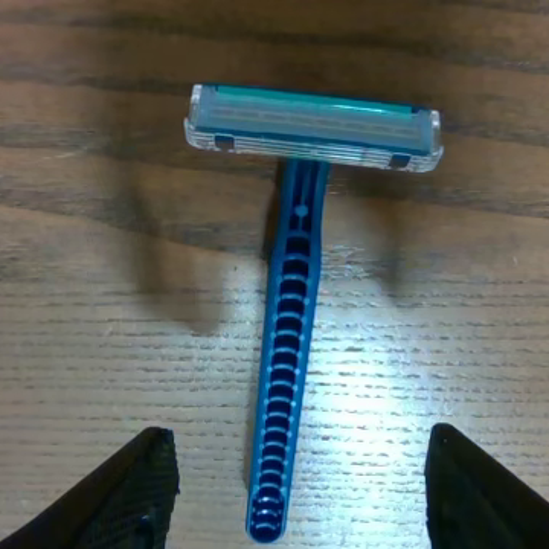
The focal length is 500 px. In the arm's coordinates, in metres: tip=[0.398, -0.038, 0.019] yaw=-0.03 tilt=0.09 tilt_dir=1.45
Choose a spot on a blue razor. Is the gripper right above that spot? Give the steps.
Blue razor: pixel (287, 351)
Where the gripper would land: (282, 391)
Gap right in the image: about 0.001 m
Gap up in the image: about 0.011 m
Image right, in the arm's axes = (cos(yaw), sin(yaw)) = (cos(-0.03), sin(-0.03)) = (1.000, -0.030)
Image up, in the arm's axes = (-sin(yaw), cos(yaw)) = (0.030, 1.000)
Move = gap right * image right + gap up * image up = 0.001 * (1.000, -0.030) + 0.011 * (0.030, 1.000) = (0.001, 0.011) m
New position = tip + move = (0.398, -0.038) + (0.001, 0.011) = (0.399, -0.027) m
Length of the move = sqrt(0.001^2 + 0.011^2) = 0.011 m
Lined up (within 0.02 m)? 0.011 < 0.02, so yes
